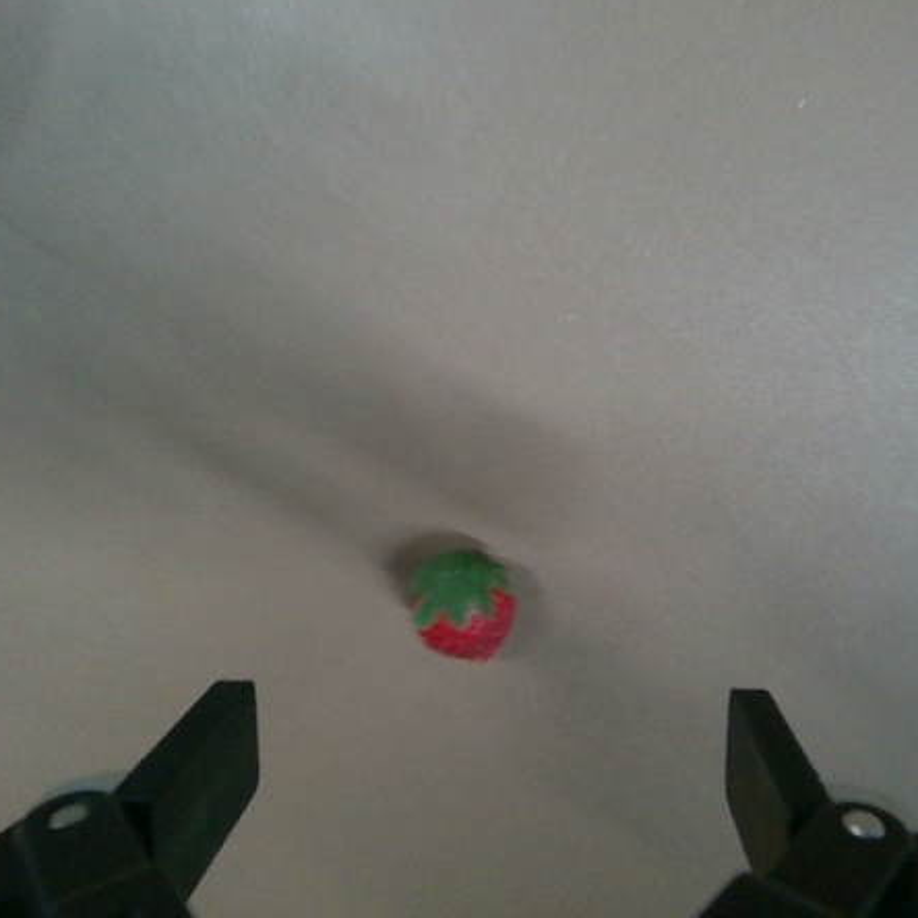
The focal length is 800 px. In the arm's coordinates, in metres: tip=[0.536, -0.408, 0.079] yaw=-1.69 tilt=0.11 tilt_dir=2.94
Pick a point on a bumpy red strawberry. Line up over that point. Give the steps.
Bumpy red strawberry: at (462, 588)
Where the gripper would land: (511, 588)
Error right in the image: about -0.014 m
Error up in the image: about 0.003 m
Image right, in the arm's axes = (cos(yaw), sin(yaw)) = (cos(-1.69), sin(-1.69)) = (-0.119, -0.993)
Image up, in the arm's axes = (-sin(yaw), cos(yaw)) = (0.993, -0.119)
Move = error right * image right + error up * image up = -0.014 * (-0.119, -0.993) + 0.003 * (0.993, -0.119) = (0.005, 0.014) m
Goal = tip + move = (0.536, -0.408) + (0.005, 0.014) = (0.541, -0.394) m
Length of the move = sqrt(0.005^2 + 0.014^2) = 0.015 m
Lined up to begin with (within 0.02 m)? 0.015 < 0.02, so yes
